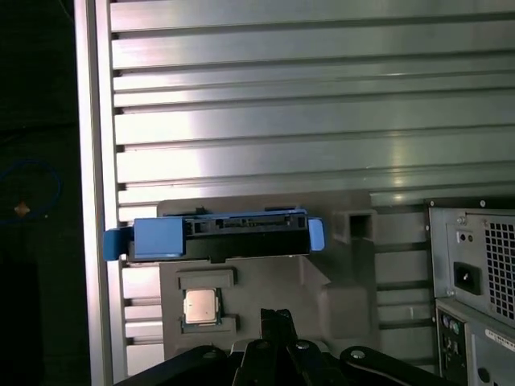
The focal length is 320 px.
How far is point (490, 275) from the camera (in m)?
0.261
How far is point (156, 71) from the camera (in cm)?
33.0
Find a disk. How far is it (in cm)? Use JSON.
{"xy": [216, 238], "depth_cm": 17.3}
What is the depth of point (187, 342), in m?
0.314
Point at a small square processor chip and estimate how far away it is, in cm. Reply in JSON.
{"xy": [199, 305], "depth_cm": 30.9}
